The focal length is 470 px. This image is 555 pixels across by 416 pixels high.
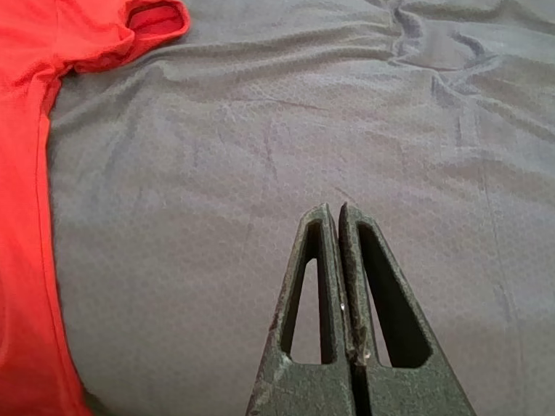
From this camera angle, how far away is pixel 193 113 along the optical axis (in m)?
0.462

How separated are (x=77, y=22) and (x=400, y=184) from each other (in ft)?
1.244

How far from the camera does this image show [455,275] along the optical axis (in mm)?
363

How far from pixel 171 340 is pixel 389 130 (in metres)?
0.279

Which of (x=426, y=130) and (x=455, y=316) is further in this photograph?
(x=426, y=130)

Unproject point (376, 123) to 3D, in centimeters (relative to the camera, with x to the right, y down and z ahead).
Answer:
(9.9, -8.4, 46.2)

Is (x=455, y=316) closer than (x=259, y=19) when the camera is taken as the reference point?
Yes

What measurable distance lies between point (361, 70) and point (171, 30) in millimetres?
214

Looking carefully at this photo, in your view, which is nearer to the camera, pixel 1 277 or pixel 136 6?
pixel 1 277

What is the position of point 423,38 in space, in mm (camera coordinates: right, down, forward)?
(177, -204, 561)

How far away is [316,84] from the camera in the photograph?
0.496m

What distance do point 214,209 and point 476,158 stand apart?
0.249 metres

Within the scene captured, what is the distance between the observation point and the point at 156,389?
0.351 m

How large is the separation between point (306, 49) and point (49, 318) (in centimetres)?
37.8

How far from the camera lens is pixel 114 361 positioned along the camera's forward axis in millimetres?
352

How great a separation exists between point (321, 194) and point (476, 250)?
137 millimetres

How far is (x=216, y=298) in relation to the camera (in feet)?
1.148

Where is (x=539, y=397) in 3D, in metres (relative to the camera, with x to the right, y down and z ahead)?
(0.189, 0.137, 0.323)

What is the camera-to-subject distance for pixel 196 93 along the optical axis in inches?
18.84

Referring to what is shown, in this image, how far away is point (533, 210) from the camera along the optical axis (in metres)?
0.402

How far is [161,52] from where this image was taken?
1.639 ft
